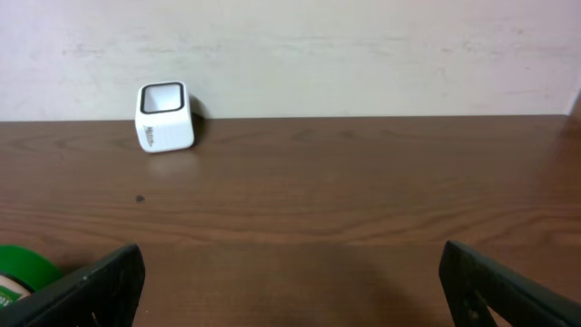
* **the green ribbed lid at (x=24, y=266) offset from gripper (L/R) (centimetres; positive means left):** 20.8
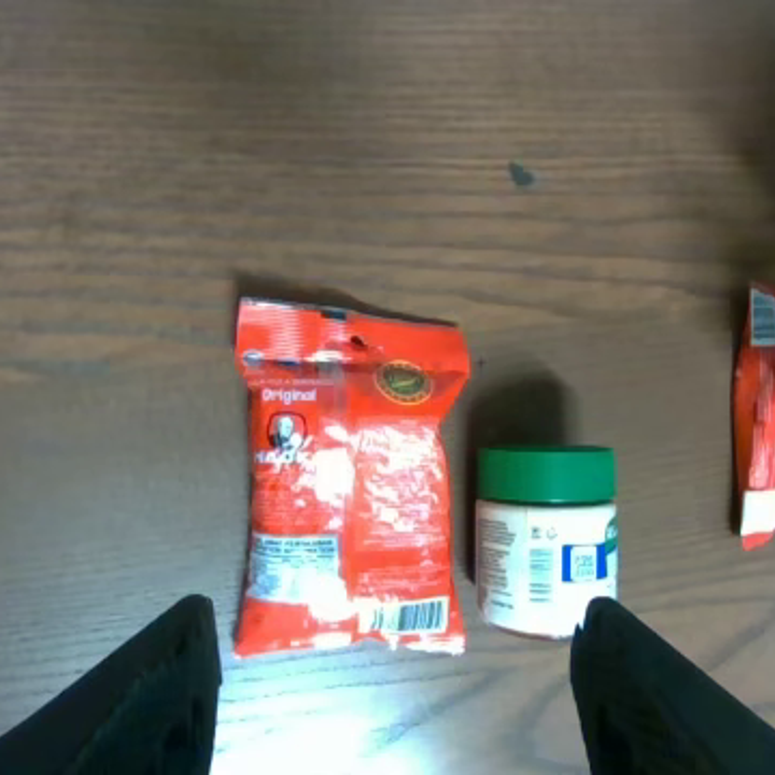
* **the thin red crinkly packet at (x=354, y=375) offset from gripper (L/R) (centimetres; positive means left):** 1.7
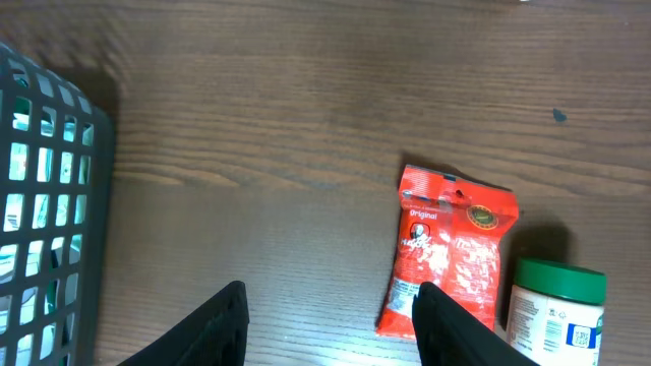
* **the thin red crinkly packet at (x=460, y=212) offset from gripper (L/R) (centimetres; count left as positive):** -12.2
